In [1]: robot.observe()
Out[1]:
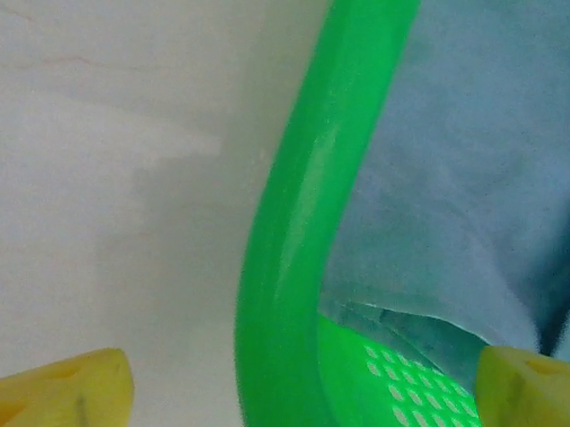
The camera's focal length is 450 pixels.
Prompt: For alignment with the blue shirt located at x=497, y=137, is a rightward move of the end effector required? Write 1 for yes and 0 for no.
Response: 1

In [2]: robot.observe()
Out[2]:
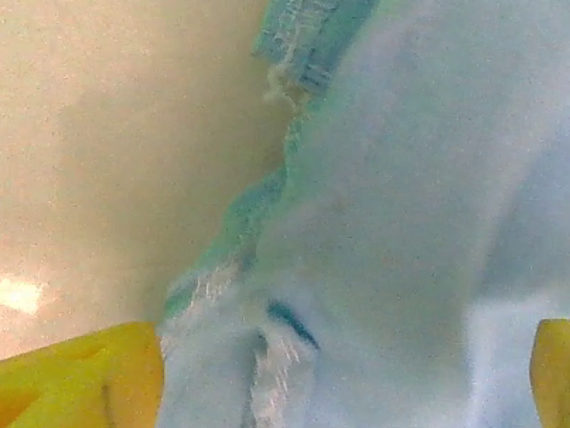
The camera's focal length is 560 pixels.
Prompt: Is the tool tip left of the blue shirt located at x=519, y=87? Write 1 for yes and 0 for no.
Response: 1

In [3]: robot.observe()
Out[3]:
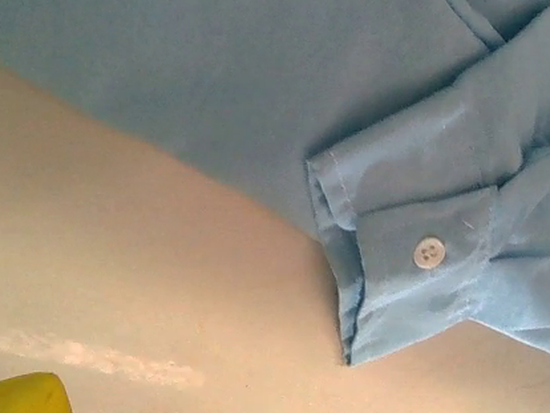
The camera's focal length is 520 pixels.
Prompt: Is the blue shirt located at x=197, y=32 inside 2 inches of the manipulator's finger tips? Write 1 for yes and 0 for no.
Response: 0

